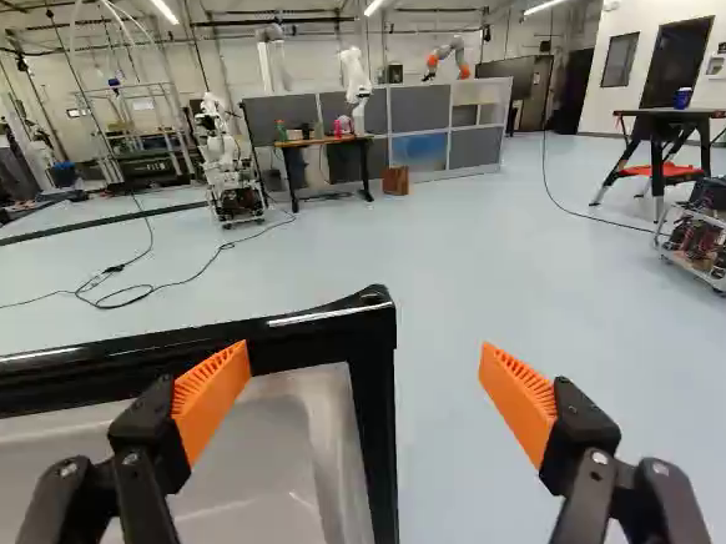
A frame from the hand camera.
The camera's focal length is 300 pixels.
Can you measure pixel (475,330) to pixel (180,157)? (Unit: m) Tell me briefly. Best guess: 5.54 meters.
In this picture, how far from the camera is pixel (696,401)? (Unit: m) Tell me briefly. Approximately 0.97 meters.
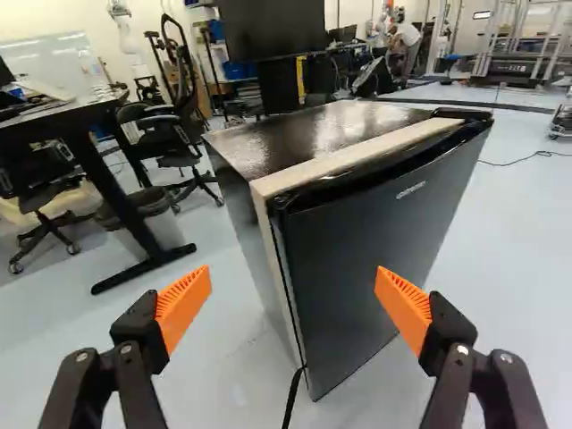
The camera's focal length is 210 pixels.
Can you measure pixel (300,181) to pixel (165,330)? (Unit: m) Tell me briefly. Best guess: 0.20 meters.
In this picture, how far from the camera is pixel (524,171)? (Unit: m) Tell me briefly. Approximately 1.73 meters.
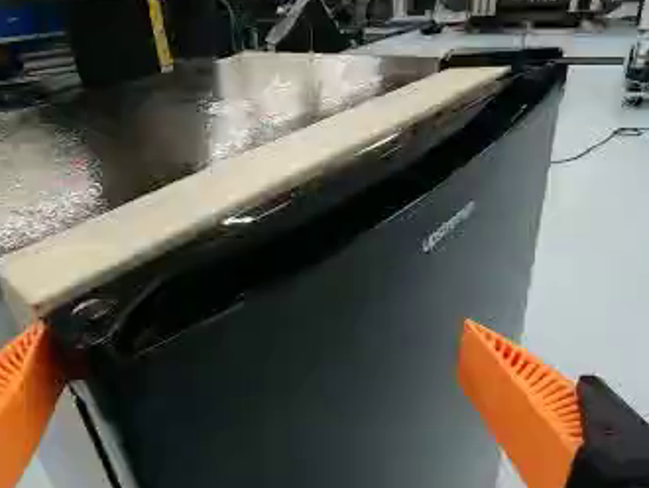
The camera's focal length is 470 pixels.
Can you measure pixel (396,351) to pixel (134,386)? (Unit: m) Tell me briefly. Best guess: 0.18 meters.
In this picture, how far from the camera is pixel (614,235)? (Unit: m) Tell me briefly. Approximately 1.70 meters.
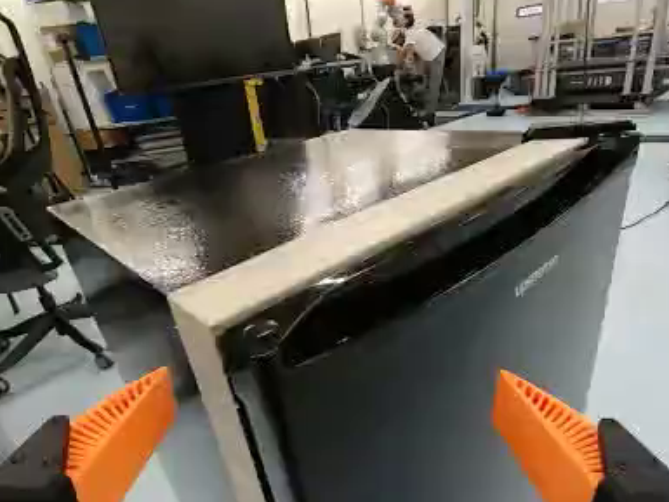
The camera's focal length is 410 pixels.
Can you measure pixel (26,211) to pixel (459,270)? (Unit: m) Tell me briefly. Best guess: 1.46 meters.
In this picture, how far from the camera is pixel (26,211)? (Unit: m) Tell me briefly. Approximately 1.28 meters.
